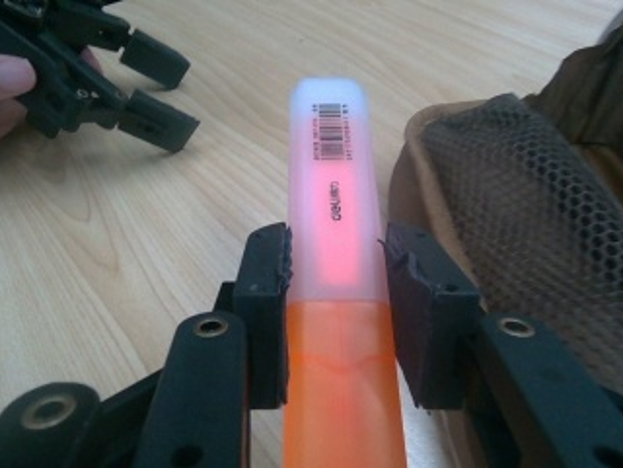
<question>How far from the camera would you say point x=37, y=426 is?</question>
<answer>0.052 m</answer>
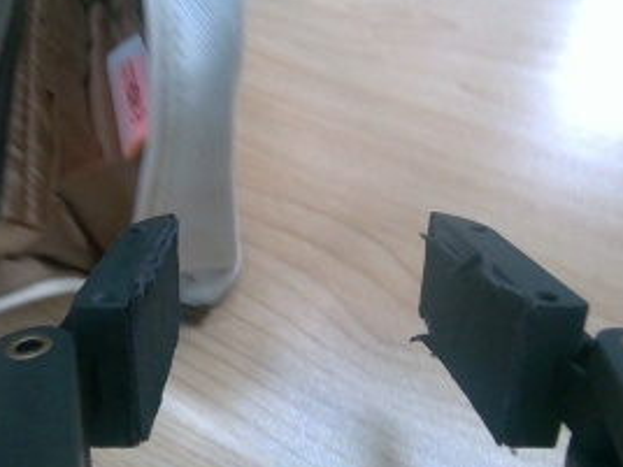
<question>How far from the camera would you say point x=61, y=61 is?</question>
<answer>0.188 m</answer>
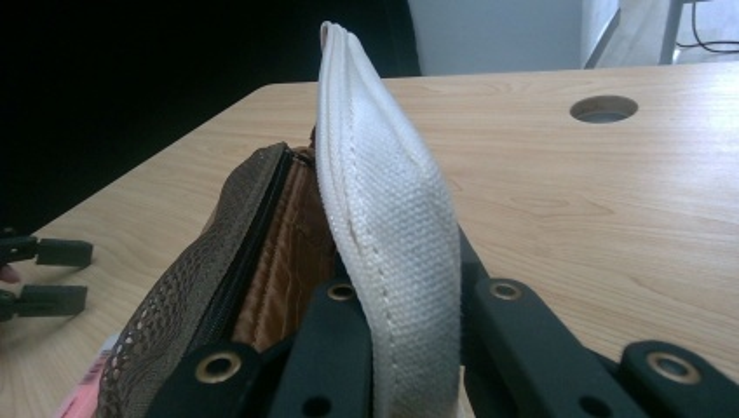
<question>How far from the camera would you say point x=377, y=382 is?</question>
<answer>0.066 m</answer>
